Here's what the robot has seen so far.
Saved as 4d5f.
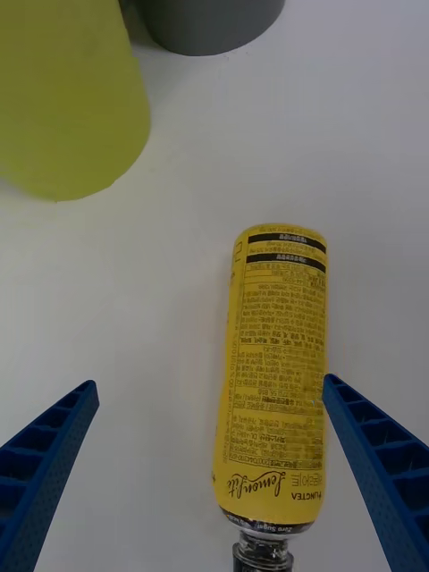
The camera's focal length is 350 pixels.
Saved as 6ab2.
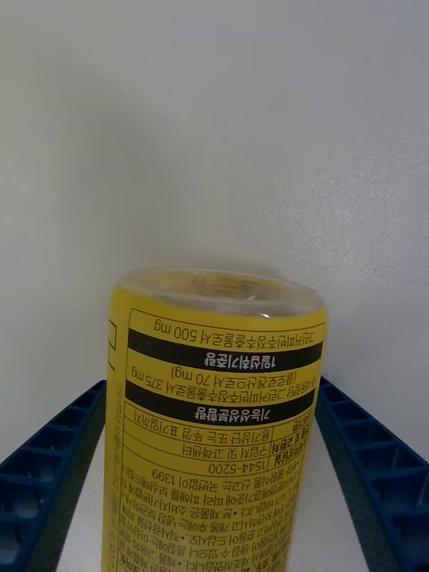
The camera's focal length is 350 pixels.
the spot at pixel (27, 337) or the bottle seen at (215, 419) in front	bottle seen at (215, 419)
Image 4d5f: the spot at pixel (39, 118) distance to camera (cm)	24.1
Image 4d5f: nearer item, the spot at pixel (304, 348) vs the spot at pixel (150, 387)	spot at pixel (304, 348)
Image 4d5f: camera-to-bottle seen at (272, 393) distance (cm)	18.4
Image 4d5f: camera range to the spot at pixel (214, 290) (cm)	27.4
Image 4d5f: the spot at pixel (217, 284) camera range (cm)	27.6
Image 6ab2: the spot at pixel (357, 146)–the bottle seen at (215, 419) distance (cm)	10.5
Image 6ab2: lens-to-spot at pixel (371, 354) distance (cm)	13.7
